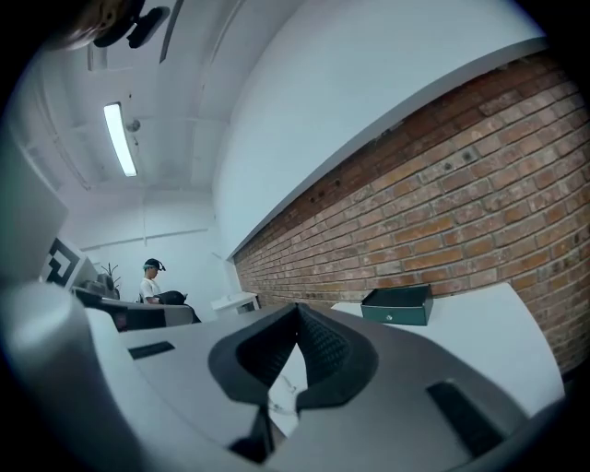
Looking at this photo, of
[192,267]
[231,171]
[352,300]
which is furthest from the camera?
[192,267]

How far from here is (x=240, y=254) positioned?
2139 mm

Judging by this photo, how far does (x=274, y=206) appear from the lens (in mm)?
893

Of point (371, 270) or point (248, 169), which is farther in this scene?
point (248, 169)

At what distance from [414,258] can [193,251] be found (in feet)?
10.080

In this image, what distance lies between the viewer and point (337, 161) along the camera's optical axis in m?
0.580

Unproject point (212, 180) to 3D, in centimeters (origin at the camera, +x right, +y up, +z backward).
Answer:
(-183.1, 120.3, -264.7)

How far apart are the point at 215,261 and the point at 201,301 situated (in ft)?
2.624

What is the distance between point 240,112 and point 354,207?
1.694 meters

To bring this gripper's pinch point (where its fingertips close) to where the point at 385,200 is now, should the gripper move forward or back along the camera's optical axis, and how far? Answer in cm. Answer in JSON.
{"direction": "forward", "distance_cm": 40.7}

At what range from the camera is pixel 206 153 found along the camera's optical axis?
1.984 m

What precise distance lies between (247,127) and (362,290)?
1.597m

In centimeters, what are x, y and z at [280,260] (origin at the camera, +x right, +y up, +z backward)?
(-14.0, -21.7, -119.6)

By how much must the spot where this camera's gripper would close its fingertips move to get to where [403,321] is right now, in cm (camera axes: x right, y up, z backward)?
(35.6, -22.8, -24.2)

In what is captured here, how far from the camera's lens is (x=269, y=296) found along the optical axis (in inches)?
58.89

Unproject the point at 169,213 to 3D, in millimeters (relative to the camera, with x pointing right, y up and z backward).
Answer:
(-2578, 448, -2222)

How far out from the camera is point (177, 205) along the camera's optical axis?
2.357 metres

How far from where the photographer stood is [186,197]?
2.504m

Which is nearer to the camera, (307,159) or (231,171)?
(307,159)

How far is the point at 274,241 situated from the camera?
123.7 centimetres

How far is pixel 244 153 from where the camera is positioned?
1.182m

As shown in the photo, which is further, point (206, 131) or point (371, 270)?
point (206, 131)

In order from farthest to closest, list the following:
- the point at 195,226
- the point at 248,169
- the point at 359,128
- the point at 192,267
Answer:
the point at 195,226 → the point at 192,267 → the point at 248,169 → the point at 359,128

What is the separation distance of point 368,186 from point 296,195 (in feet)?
1.361

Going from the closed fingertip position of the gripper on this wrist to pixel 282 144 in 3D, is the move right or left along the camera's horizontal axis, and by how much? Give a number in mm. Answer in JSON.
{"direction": "left", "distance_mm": 78}

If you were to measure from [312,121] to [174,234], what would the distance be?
9.789 ft

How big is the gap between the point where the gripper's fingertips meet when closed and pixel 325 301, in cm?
84.9
